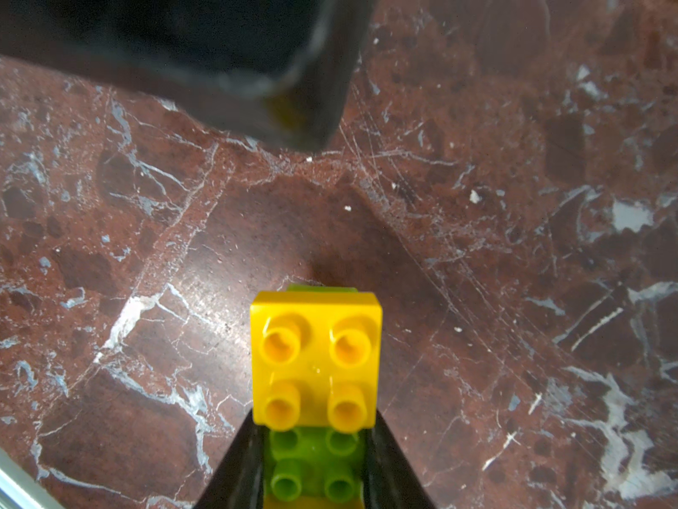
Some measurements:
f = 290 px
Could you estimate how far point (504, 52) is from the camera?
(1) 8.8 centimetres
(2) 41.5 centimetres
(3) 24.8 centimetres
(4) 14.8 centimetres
4
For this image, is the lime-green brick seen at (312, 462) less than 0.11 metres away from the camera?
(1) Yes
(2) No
1
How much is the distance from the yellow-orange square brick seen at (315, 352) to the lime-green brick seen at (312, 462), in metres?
0.033 metres
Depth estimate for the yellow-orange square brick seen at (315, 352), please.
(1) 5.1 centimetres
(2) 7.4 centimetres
2
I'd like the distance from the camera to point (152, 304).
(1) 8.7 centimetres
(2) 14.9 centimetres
2
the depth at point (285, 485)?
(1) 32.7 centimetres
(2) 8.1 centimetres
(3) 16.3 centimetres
2
